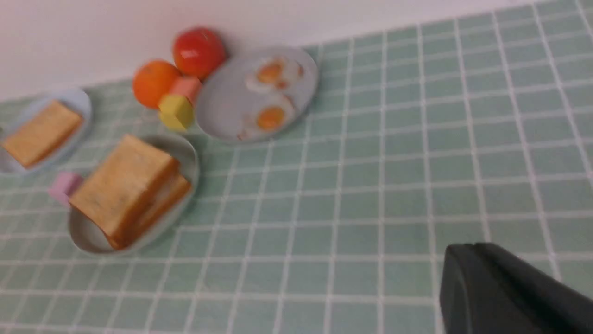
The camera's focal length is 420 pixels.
Is the surface at (557, 28) located more distant from the camera compared to the surface at (38, 30)?
no

Is the surface at (97, 218) located more distant from the camera compared to the surface at (510, 192)?
yes

Is the surface at (426, 242) located more distant from the camera compared to the surface at (247, 155)?
no

